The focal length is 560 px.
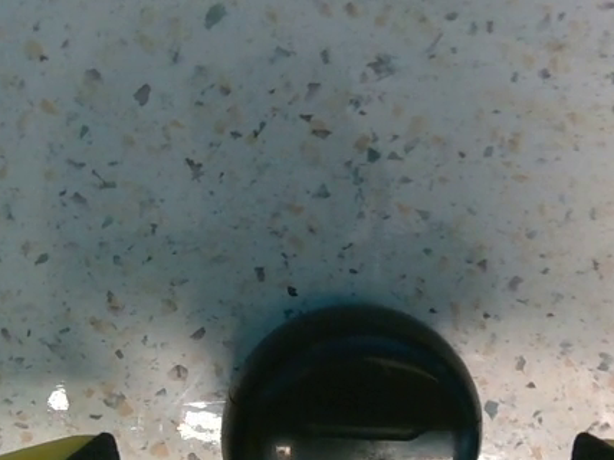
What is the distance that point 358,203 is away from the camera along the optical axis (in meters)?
0.108

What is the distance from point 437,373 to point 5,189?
0.273 ft

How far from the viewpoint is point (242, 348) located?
0.369ft

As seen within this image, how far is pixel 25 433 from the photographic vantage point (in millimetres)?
113

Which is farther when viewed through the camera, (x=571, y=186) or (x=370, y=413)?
(x=571, y=186)

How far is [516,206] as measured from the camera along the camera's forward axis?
0.111 m

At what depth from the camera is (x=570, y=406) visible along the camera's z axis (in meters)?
0.120

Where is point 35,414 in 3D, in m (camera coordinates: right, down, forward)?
(-0.054, 0.037, 0.112)

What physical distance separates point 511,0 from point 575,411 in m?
0.088

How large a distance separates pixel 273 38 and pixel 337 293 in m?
0.049

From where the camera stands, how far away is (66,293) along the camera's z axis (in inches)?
4.26

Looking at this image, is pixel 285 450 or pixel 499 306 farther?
pixel 499 306

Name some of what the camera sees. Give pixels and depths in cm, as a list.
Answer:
- black case (351, 427): 8.9 cm

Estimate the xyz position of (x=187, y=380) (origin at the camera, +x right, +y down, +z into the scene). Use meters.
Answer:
(-0.024, 0.030, 0.113)

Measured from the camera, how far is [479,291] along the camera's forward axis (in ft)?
0.372

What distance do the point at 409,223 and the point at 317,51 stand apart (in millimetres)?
37

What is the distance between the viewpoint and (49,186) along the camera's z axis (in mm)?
104
